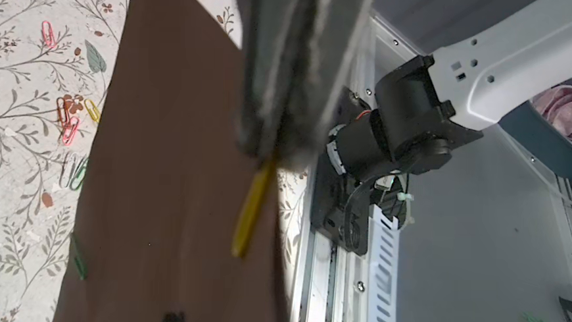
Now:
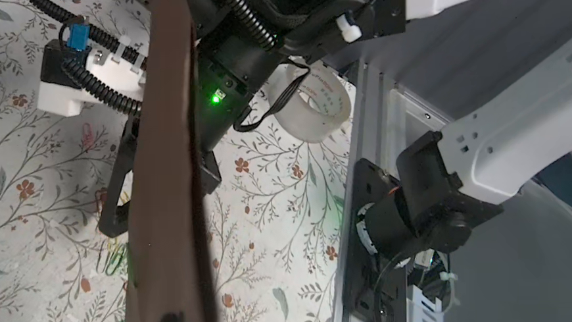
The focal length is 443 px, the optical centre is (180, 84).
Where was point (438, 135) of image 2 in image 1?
[429, 60]
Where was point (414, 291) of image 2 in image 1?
[375, 210]
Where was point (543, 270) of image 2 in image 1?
[484, 193]
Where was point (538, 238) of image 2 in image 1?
[482, 163]
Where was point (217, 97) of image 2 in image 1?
moved
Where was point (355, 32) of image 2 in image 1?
moved
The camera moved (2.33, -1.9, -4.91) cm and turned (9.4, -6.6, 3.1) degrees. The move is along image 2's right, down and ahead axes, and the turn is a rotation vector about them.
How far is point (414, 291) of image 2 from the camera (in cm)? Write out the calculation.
In image 1: (375, 210)
Lens distortion: small, but non-square pixels can throw off triangulation
Estimated depth ~ 50.2 cm
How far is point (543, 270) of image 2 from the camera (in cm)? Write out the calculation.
In image 1: (484, 193)
Lens distortion: small, but non-square pixels can throw off triangulation
Estimated depth ~ 61.2 cm
